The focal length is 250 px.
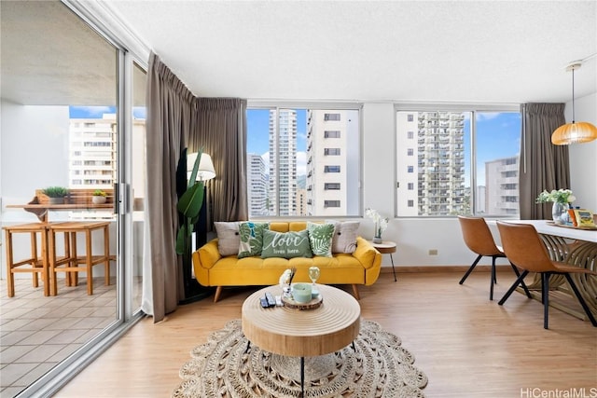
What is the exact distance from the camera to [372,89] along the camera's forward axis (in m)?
3.26

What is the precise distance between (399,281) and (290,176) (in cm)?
214

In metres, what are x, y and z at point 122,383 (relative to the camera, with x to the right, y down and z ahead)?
(-1.12, 1.18, 1.57)

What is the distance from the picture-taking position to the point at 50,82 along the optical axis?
6.02 feet

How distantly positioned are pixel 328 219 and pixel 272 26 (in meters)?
2.47

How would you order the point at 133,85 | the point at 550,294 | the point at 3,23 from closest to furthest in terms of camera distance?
1. the point at 3,23
2. the point at 133,85
3. the point at 550,294

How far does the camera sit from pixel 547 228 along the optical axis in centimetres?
248

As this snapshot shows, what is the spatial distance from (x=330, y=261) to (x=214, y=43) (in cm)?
246

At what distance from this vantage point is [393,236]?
3705mm

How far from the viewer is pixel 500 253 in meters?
2.85

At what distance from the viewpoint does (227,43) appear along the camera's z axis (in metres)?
2.25

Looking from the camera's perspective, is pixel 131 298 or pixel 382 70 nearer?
pixel 131 298

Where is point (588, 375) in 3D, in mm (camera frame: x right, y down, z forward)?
(1914, 1165, 1624)

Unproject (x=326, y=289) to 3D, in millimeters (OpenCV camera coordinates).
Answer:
(228, 751, 2039)

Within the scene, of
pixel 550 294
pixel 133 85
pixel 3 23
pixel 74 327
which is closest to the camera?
pixel 3 23

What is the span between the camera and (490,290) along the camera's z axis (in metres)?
2.87

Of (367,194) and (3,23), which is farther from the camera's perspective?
(367,194)

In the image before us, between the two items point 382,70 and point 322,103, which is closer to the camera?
point 382,70

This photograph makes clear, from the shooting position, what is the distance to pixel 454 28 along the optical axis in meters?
2.05

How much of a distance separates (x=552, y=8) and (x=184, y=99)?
142 inches

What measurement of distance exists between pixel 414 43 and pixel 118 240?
3215 millimetres

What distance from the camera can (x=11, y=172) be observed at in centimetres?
144

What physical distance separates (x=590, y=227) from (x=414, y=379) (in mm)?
2459
